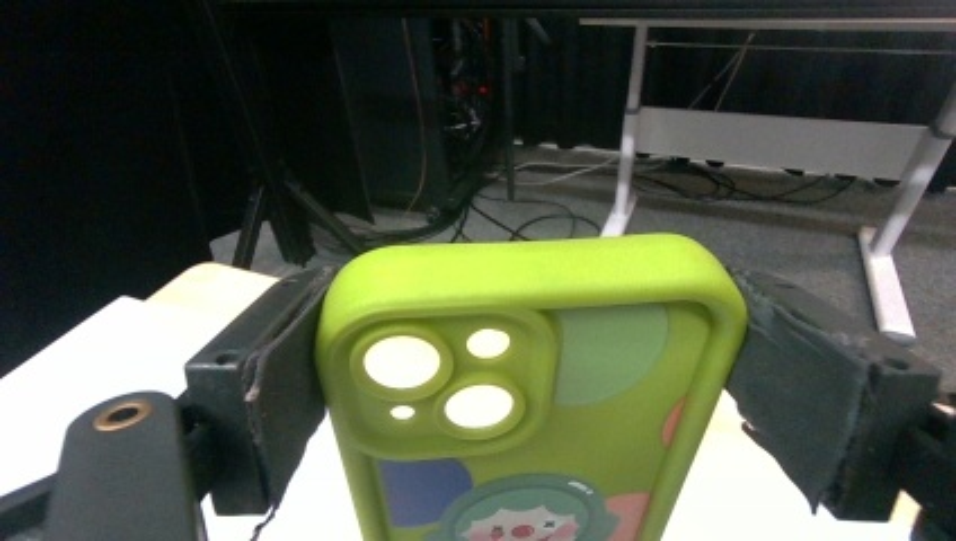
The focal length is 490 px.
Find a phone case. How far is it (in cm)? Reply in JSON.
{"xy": [526, 359], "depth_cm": 8.1}
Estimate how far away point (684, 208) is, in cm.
171.5
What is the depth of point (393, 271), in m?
0.078
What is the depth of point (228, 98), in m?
1.296
